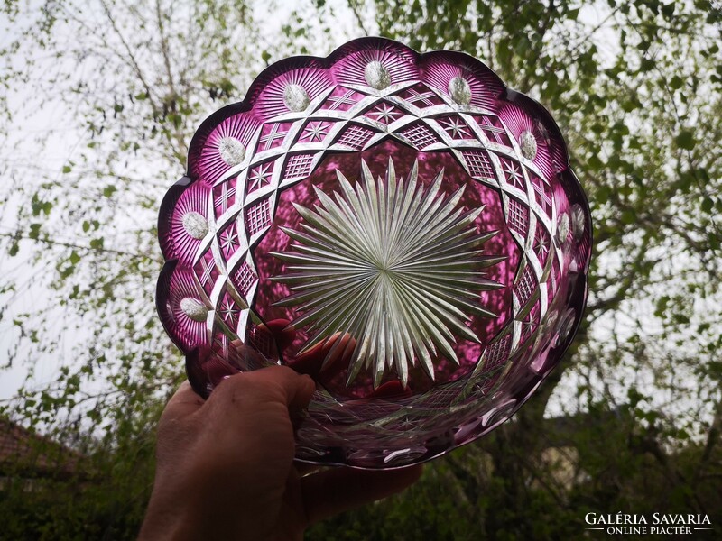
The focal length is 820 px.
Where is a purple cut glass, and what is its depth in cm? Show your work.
Location: (377, 247)
Edges: (164, 200), (583, 298)
Apparent size = √((583 − 164)² + (298 − 200)²) = 430 px
Real size ≈ 19.5 cm
Distance from the camera = focal length × real size / apparent size = 820 × 19.5 / 430 = 37.2 cm
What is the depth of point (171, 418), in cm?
32.4
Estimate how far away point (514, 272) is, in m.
0.377
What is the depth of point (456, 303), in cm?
38.6
